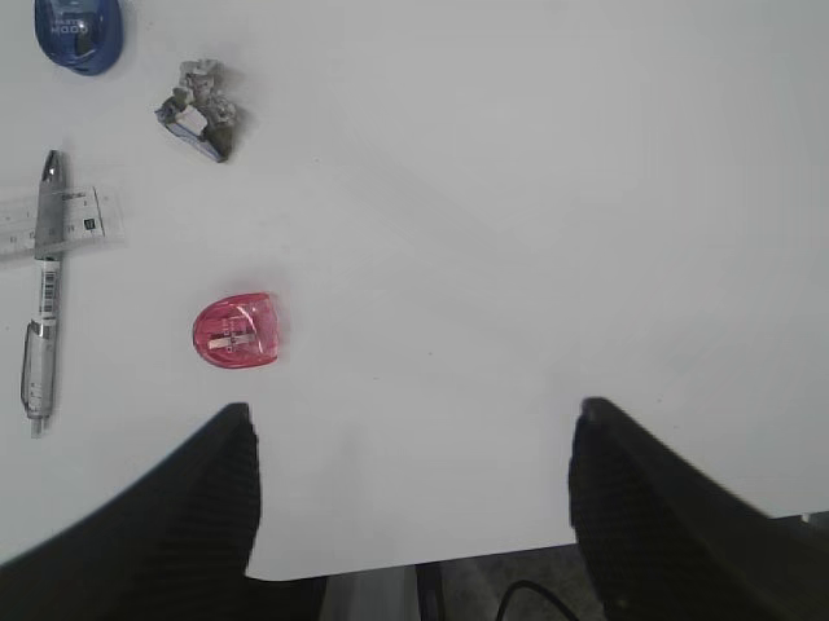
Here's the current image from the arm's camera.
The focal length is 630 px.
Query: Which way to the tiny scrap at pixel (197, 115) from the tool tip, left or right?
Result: left
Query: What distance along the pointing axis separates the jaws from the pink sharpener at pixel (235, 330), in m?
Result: 0.186
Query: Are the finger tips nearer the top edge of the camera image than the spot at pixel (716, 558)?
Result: yes
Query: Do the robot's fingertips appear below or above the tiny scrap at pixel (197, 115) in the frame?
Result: below
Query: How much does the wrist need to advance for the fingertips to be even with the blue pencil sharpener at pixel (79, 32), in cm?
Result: 23.5
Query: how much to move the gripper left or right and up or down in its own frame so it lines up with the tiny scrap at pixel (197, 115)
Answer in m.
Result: left 0.098 and up 0.021
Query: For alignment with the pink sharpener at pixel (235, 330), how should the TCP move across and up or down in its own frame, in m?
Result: left 0.085 and down 0.080
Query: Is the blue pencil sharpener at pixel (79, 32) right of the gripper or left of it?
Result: left
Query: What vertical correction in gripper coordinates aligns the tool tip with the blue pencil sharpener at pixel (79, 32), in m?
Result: up 0.057
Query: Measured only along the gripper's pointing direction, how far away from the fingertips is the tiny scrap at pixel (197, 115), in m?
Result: 0.214
